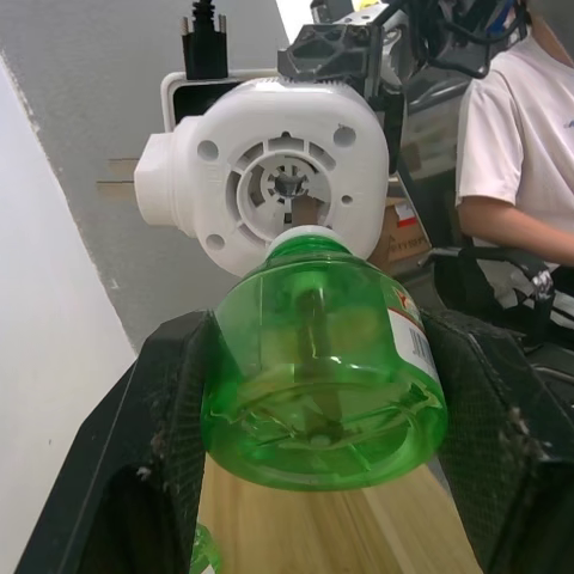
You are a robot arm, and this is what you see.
[INFO] the bottle at (324, 394) width, estimated: 3.8 cm
[INFO] the white T-shirt at (542, 148)–the bottle at (324, 394) distance: 102.3 cm
[INFO] the bottle at (324, 394) longest dimension: 5.5 cm
